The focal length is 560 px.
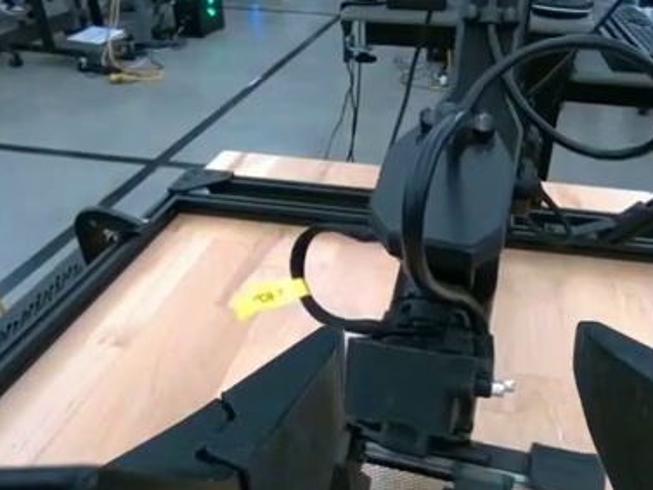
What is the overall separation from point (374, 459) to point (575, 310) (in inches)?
12.90

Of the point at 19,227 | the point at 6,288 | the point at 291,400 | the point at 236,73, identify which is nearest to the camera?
the point at 291,400

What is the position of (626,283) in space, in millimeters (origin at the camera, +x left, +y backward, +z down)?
(-313, -547, 40)

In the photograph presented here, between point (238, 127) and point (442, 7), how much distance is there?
223.7cm

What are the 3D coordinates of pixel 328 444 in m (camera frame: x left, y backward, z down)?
(-0.001, -0.091, 0.032)

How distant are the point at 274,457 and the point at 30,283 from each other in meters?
2.184

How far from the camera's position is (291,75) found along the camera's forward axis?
3876 millimetres

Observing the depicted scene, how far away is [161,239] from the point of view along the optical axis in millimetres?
650

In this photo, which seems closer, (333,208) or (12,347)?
(12,347)

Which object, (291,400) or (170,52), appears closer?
(291,400)

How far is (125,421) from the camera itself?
43.9 cm

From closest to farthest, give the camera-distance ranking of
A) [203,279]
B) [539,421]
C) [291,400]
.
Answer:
[291,400] < [539,421] < [203,279]

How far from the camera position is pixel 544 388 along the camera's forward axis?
0.439m

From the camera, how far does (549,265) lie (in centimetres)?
58.0

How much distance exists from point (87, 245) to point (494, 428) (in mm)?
472

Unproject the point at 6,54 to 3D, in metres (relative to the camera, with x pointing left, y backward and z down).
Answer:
(2.231, -4.265, -1.344)

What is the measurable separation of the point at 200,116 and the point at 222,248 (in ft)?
9.102

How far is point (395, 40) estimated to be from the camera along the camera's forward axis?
3.419 ft

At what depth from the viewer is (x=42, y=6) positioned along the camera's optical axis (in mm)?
3986

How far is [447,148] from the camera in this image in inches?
9.60

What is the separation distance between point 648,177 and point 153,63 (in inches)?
130.79

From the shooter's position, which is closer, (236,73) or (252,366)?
(252,366)

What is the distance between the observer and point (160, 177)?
8.730ft
